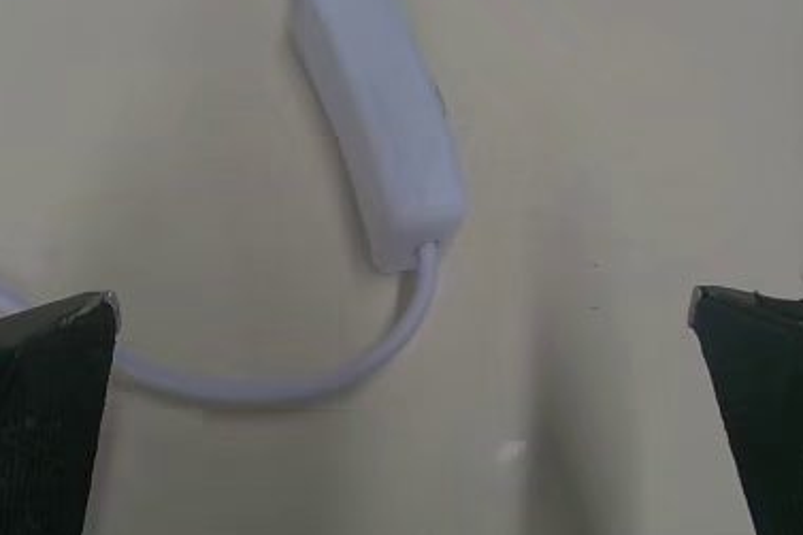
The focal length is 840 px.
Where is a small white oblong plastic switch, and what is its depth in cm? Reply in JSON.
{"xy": [354, 45], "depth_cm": 15.5}
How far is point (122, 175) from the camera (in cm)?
15.9
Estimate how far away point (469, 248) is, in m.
0.15
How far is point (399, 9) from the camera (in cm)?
17.5
